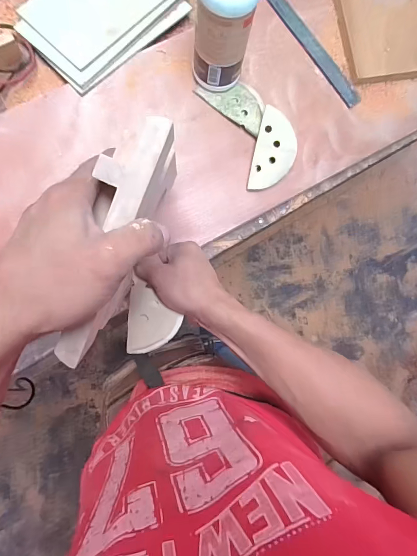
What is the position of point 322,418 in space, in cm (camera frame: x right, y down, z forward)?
(11.0, 13.5, 31.7)

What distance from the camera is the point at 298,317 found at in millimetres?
1361

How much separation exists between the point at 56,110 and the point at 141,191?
0.377 m

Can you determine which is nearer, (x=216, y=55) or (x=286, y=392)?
(x=286, y=392)

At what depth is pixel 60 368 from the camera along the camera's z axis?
1.234m

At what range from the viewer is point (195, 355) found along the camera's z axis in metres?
0.554

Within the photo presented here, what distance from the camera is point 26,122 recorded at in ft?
1.557

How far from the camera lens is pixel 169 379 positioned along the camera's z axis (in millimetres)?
483

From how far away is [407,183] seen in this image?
56.49 inches

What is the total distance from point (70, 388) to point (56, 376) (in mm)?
68

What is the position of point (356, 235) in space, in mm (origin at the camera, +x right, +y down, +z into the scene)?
(622, -177, 1385)

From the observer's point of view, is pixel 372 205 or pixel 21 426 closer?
pixel 21 426

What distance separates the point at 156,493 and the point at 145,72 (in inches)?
21.01

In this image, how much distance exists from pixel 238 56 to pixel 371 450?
492mm

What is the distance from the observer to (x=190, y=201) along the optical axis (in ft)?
1.574

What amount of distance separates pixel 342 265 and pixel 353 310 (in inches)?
7.65

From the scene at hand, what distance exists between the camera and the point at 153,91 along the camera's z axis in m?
0.490

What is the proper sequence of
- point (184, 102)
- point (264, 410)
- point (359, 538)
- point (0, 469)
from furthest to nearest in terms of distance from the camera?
1. point (0, 469)
2. point (184, 102)
3. point (264, 410)
4. point (359, 538)

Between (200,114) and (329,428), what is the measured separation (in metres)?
0.446

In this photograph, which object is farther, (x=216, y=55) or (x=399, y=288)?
(x=399, y=288)

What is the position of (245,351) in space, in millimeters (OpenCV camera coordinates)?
(39, 78, 348)

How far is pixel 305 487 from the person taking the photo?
0.722ft

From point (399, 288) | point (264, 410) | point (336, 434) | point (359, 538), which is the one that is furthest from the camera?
point (399, 288)
